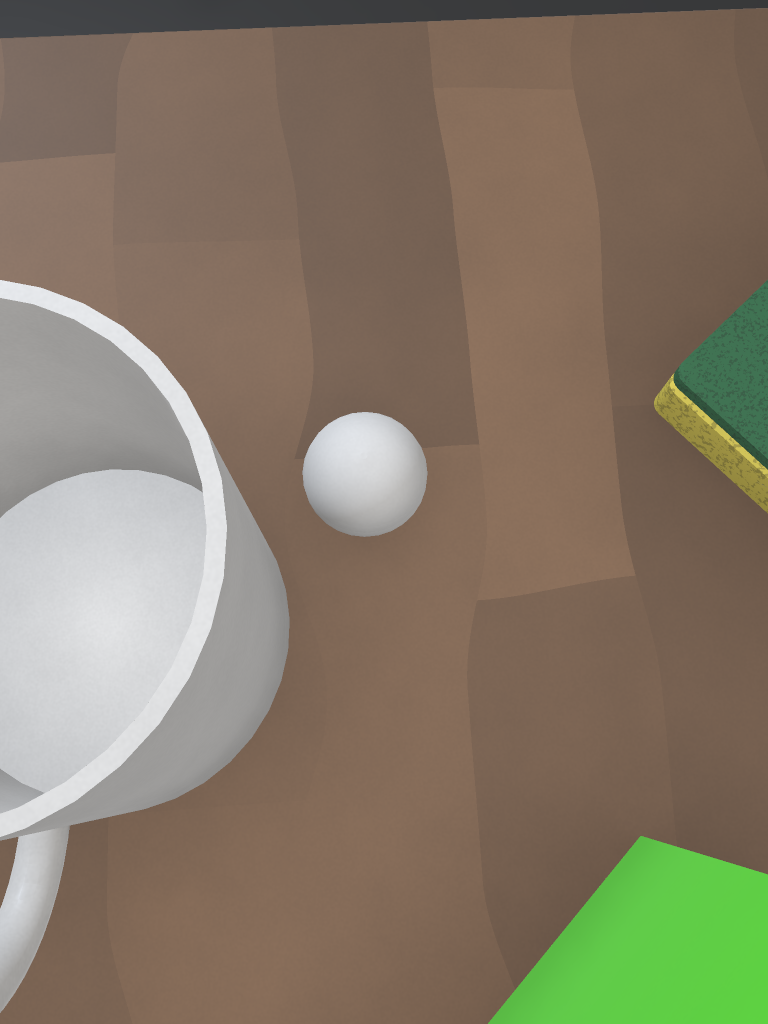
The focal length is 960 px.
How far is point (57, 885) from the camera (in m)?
0.200
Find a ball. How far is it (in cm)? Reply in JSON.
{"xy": [365, 474], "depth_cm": 21.6}
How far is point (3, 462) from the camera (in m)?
0.219
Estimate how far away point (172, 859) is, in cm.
22.4
